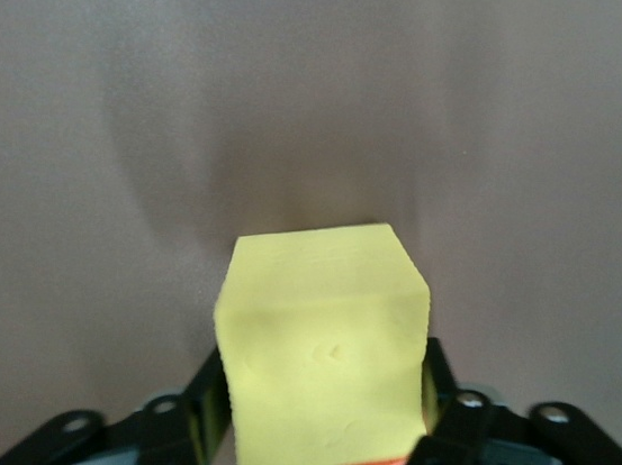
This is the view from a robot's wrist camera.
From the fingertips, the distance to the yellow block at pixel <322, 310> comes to 2.0 in.
